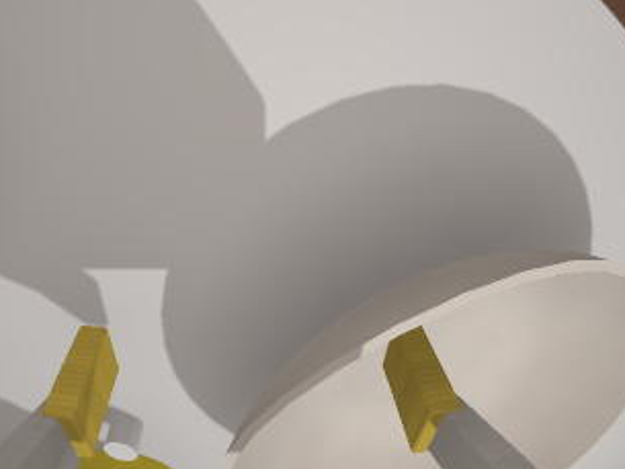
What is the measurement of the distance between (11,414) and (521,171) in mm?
249

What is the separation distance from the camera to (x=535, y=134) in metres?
0.12

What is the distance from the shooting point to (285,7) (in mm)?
92

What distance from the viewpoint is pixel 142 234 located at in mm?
115

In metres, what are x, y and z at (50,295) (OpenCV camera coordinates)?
(-0.092, 0.022, 0.120)

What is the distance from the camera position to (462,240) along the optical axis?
0.13 meters

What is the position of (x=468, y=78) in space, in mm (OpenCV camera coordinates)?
(47, -45, 107)

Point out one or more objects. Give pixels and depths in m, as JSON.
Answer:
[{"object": "cap", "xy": [123, 437], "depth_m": 0.142}, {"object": "bowl", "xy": [492, 355], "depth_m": 0.160}]

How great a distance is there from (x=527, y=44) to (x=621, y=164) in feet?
0.23

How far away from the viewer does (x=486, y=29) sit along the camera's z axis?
0.10 m

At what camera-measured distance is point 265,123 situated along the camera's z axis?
10.5 cm

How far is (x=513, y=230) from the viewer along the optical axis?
0.444 feet

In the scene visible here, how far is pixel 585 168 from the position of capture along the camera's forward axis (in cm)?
12.8
